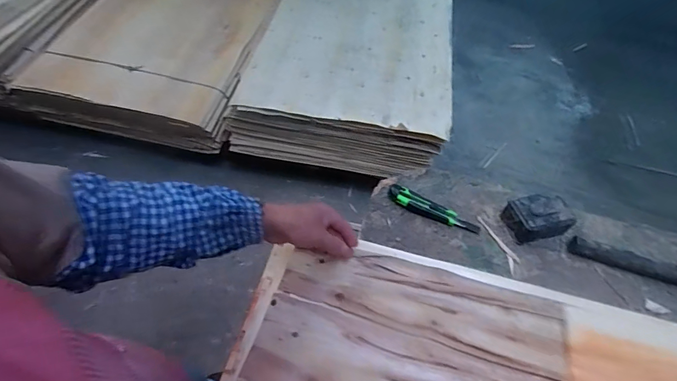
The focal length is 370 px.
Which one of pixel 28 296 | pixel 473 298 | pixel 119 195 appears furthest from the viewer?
pixel 473 298

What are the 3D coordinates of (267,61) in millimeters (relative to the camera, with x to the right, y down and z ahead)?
(-290, -526, 1507)

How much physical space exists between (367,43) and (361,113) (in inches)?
20.08

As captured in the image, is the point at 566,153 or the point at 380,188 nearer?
the point at 380,188

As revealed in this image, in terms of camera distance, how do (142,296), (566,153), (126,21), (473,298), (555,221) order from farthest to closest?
(566,153), (126,21), (142,296), (555,221), (473,298)

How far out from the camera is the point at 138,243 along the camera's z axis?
0.42 m

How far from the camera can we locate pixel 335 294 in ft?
1.89

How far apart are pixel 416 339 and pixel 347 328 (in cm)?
10.0

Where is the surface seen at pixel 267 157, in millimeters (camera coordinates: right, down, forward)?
(-294, -135, 1538)

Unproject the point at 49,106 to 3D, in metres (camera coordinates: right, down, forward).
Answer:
(-1.151, -0.334, 1.477)

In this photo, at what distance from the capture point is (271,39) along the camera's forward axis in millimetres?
1542

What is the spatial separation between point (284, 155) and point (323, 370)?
44.18 inches

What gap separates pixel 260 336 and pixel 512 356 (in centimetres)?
36.2

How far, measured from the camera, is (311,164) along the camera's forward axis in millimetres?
1566

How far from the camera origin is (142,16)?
5.286 feet

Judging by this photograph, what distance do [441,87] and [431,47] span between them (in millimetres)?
238

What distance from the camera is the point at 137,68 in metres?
1.49

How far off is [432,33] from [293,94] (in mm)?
748

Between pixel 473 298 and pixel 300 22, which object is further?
pixel 300 22

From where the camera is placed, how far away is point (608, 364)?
51.8 centimetres

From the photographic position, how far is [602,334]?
0.54m

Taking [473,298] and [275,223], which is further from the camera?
[473,298]

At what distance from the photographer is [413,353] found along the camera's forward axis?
0.53 meters
